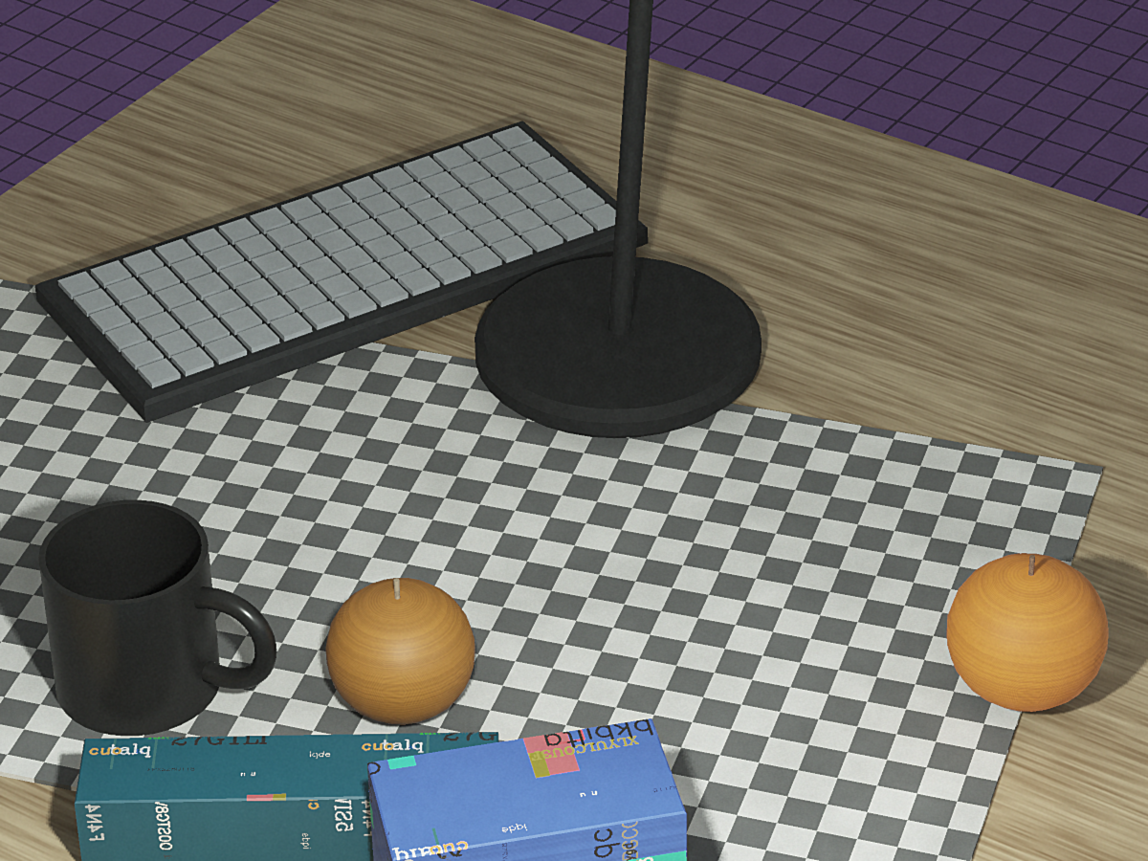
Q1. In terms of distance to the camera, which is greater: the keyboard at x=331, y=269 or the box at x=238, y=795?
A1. keyboard

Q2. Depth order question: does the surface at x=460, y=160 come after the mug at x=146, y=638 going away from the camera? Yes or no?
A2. yes

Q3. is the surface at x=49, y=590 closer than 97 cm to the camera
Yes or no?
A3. no

